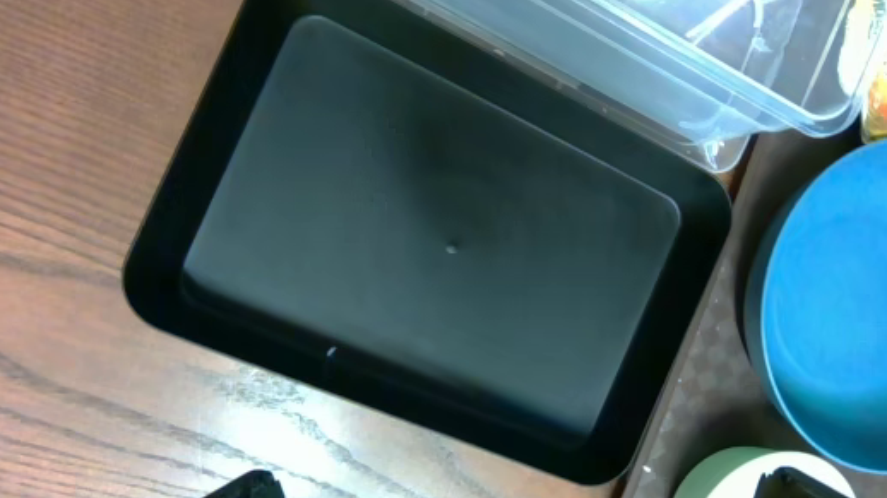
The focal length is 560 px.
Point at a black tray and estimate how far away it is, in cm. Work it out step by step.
Position in the image: (423, 240)
Edges: (189, 128), (680, 338)
Span in pixels = √((680 − 189)² + (338 − 128)²) = 534 px
True span ≈ 28.9 cm
Depth = focal length × true span / span in pixels = 560 × 28.9 / 534 = 30.3 cm
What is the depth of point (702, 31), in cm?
33.7
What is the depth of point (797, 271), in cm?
36.3
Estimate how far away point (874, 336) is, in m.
0.38
